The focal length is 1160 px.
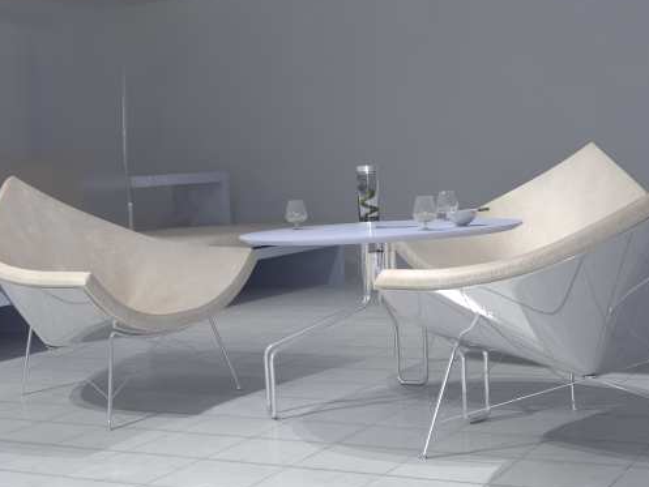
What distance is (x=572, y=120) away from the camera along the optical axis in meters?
7.04

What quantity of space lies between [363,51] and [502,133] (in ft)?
3.56

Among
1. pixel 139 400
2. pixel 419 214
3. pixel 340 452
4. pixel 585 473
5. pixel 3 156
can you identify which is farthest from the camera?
pixel 3 156

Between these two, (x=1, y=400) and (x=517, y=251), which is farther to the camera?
(x=517, y=251)

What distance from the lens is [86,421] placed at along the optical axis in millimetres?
3455

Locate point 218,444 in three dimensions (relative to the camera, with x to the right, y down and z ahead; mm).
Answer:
(-283, 538, 3071)

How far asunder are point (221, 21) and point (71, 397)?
15.5 ft

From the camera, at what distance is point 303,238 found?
3118 millimetres

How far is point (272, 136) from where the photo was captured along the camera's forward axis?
798cm

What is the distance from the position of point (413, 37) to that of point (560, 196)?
3238mm

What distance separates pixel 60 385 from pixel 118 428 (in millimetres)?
846

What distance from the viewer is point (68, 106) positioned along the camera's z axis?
5.54 meters

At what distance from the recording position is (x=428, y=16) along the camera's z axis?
7401 mm

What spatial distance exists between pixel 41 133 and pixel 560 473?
146 inches

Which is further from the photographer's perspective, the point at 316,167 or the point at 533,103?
the point at 316,167

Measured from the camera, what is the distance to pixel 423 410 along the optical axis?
11.1 ft

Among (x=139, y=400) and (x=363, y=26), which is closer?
(x=139, y=400)

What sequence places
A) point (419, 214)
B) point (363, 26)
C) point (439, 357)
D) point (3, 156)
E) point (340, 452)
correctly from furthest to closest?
1. point (363, 26)
2. point (3, 156)
3. point (439, 357)
4. point (419, 214)
5. point (340, 452)

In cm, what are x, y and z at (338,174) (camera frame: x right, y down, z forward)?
(9, -46, 777)

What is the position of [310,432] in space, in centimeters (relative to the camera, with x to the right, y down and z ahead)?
(-4, 52, 316)

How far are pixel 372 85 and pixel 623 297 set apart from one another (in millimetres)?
5191

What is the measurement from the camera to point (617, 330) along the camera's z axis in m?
2.61

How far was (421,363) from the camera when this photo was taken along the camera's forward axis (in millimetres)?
4198
